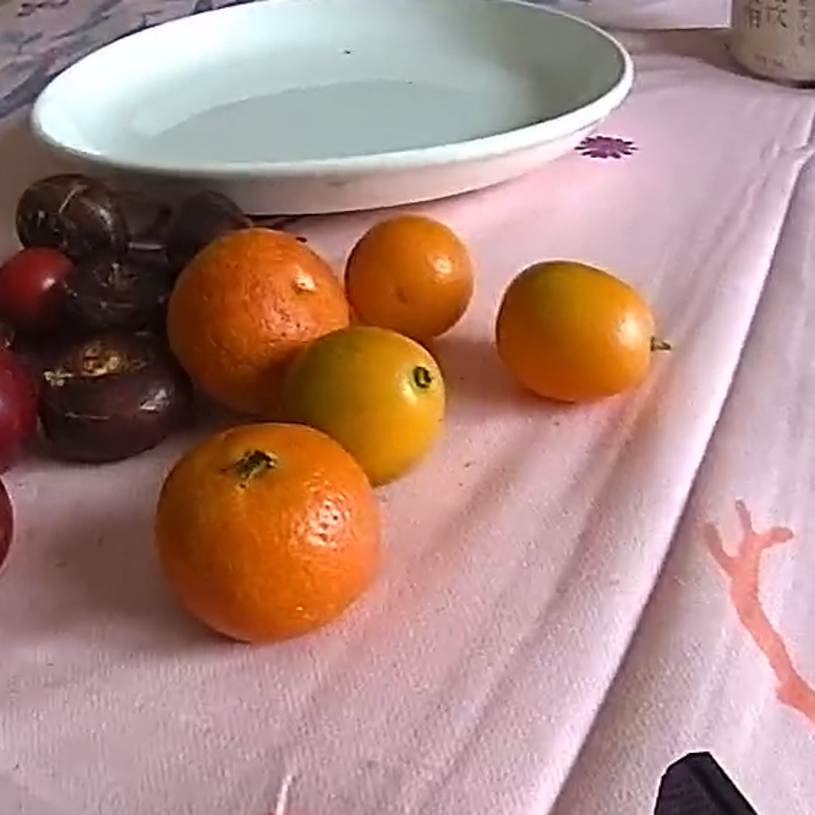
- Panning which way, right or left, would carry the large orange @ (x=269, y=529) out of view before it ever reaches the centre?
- Right.
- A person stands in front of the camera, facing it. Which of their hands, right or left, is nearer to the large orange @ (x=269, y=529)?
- Right.
